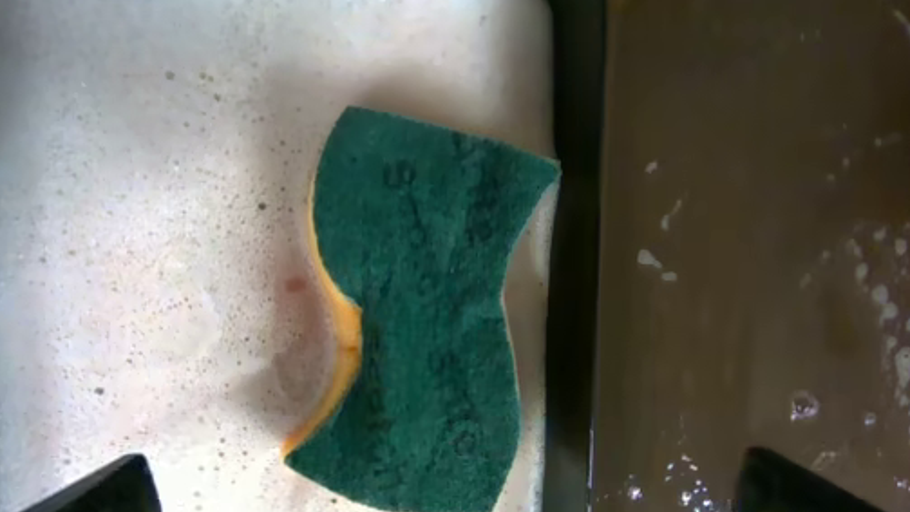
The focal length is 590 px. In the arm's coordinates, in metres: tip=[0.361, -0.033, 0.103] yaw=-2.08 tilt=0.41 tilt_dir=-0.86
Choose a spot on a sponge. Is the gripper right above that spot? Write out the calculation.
Sponge: pixel (411, 312)
Where the gripper would land: (405, 369)
Offset right in the picture ≈ 0.001 m
Offset up in the picture ≈ 0.017 m
Picture right, in the arm's axes = (cos(yaw), sin(yaw)) = (cos(-2.08), sin(-2.08)) = (-0.487, -0.873)
Picture up, in the arm's axes = (-sin(yaw), cos(yaw)) = (0.873, -0.487)
Move = offset right × picture right + offset up × picture up = 0.001 × (-0.487, -0.873) + 0.017 × (0.873, -0.487) = (0.014, -0.009) m
Goal = tip + move = (0.361, -0.033) + (0.014, -0.009) = (0.375, -0.042) m
Length of the move = √(0.014² + (-0.009)²) = 0.017 m
Lined up (within 0.02 m)? 0.017 < 0.02, so yes
